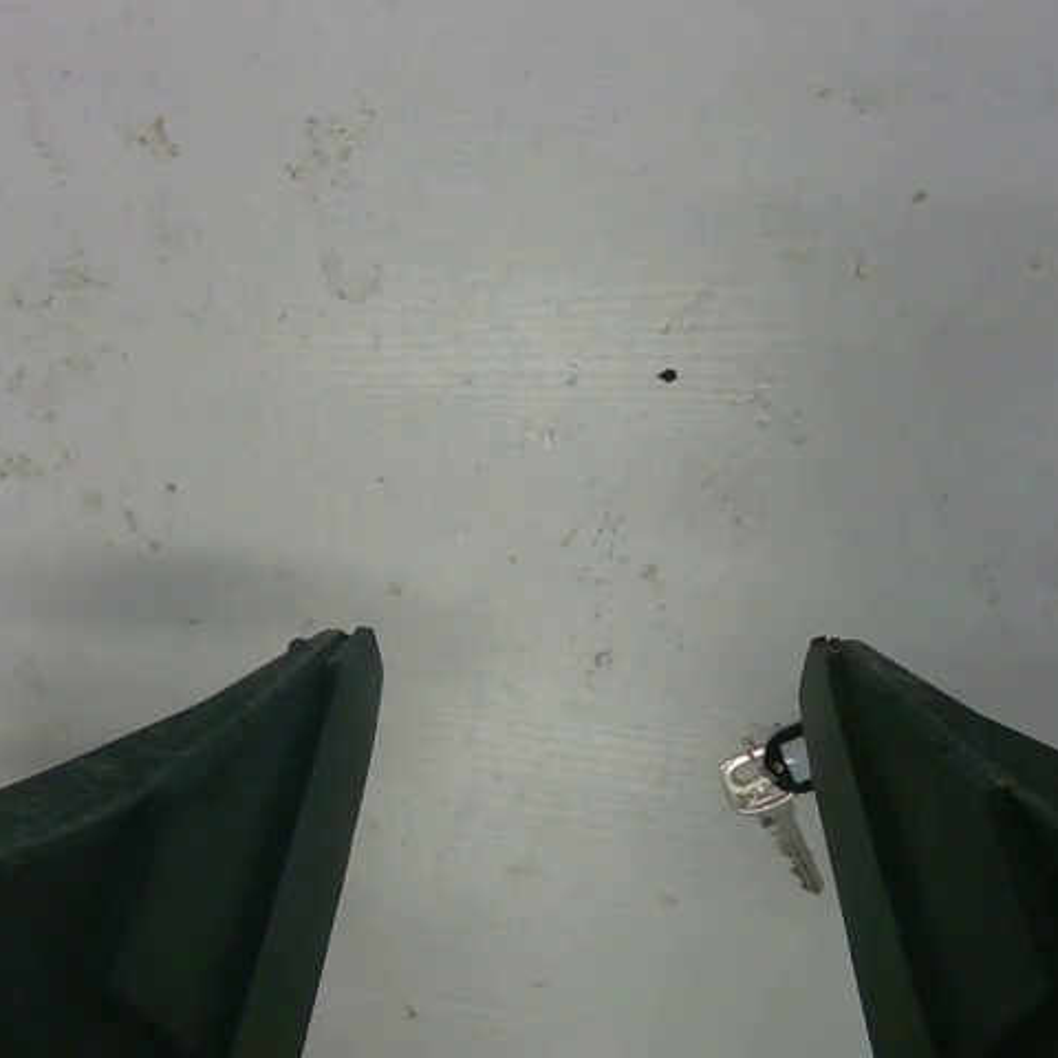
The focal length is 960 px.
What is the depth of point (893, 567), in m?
0.32
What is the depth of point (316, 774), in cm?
11.7
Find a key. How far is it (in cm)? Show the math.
Pixel: (759, 799)
Edge pixels: (736, 760), (820, 892)
Size in pixels = sqrt((820 - 736)^2 + (892 - 760)^2) = 156 px
Physical size ≈ 5.3 cm
Depth = focal length * physical size / size in pixels = 960 * 5.3 / 156 = 32.6 cm
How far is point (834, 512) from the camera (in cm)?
31.7
